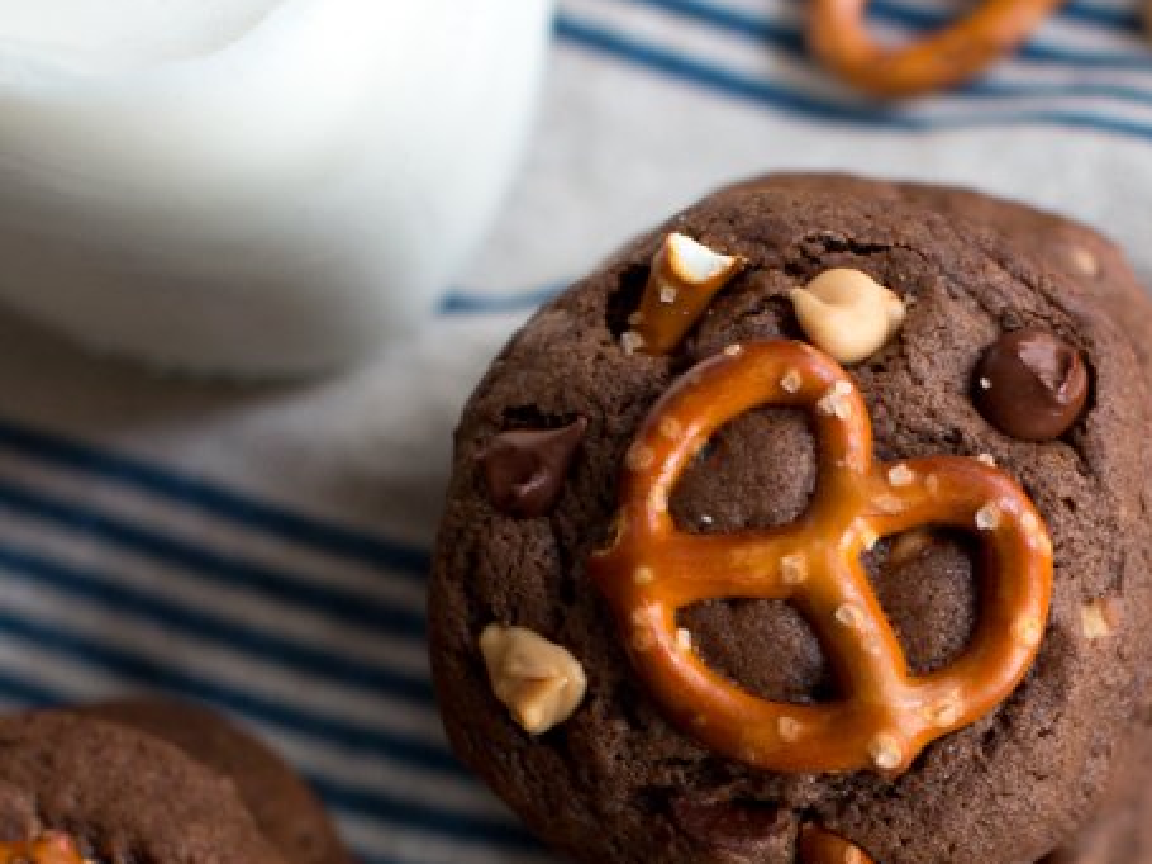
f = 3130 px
[request] What's the actual width across the pretzel knot near (819,573)?
Options: 9 millimeters | 42 millimeters | 4 millimeters | 19 millimeters
[reply] 42 millimeters
[request] How much jaw opening does the chocolate chip near (1031,386) require (millimetres)?
[reply] 11 millimeters
[request] How wide is the peanut butter chip near (846,312), for grasping purposes (millimetres)?
[reply] 11 millimeters
[request] camera to the chocolate chip near (1031,386) distance pls
Options: 431 millimeters | 302 millimeters
[reply] 302 millimeters
